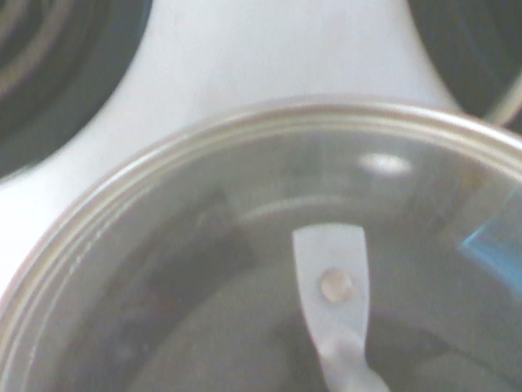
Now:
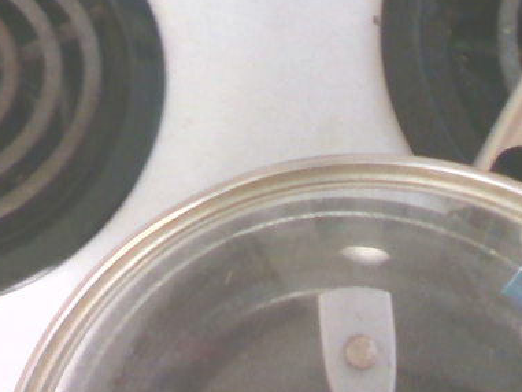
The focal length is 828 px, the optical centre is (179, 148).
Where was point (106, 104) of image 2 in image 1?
out of view
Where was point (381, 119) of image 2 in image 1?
[393, 18]
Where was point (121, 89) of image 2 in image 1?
out of view
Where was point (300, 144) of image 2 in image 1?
[302, 43]
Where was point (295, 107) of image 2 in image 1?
[298, 2]
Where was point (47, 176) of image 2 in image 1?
[22, 70]
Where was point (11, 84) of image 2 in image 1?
out of view
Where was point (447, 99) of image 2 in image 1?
out of view
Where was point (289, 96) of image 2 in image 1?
out of view
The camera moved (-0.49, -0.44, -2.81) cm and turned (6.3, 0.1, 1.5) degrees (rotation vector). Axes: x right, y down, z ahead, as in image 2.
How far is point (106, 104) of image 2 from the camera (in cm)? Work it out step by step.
Match in image 1: out of view, so can't triangulate
Depth ≈ 34.3 cm
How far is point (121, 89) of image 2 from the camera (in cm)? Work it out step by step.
Match in image 1: out of view, so can't triangulate
Depth ≈ 34.5 cm
